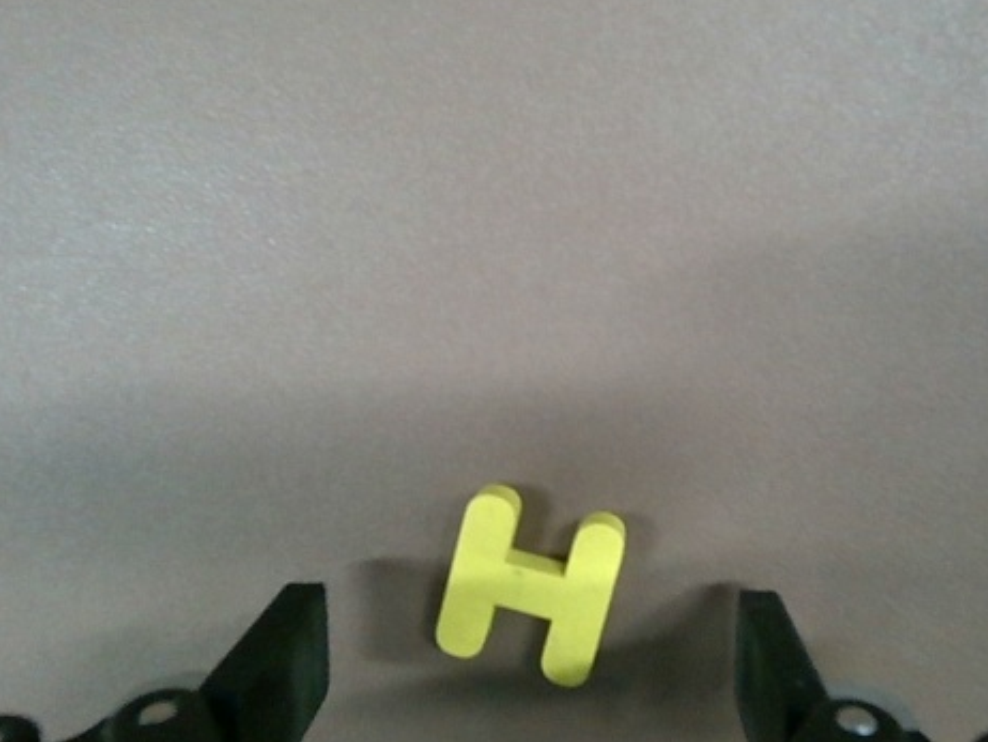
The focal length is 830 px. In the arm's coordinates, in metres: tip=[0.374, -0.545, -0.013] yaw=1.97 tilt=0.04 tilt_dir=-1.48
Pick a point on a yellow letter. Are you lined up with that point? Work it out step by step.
Yellow letter: at (495, 576)
Where the gripper would land: (532, 641)
Error right in the image ≈ -0.005 m
Error up in the image ≈ 0.018 m
Image right, in the arm's axes = (cos(yaw), sin(yaw)) = (cos(1.97), sin(1.97)) = (-0.389, 0.921)
Image up, in the arm's axes = (-sin(yaw), cos(yaw)) = (-0.921, -0.389)
Move = error right * image right + error up * image up = -0.005 * (-0.389, 0.921) + 0.018 * (-0.921, -0.389) = (-0.015, -0.012) m
Target = tip + move = (0.374, -0.545) + (-0.015, -0.012) = (0.359, -0.557) m
Length of the move = sqrt((-0.015)^2 + (-0.012)^2) = 0.019 m
Lined up (within 0.02 m)? 0.019 < 0.02, so yes
